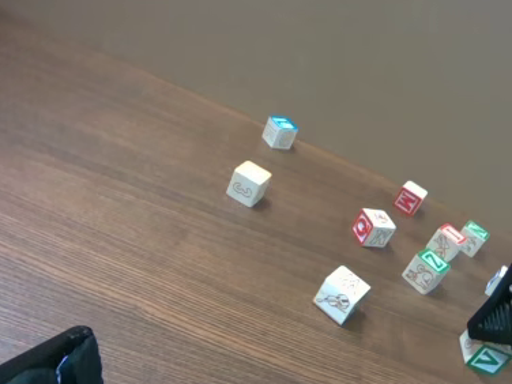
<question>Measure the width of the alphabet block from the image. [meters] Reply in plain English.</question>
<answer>The physical width of the alphabet block comes out to 0.034 m.</answer>
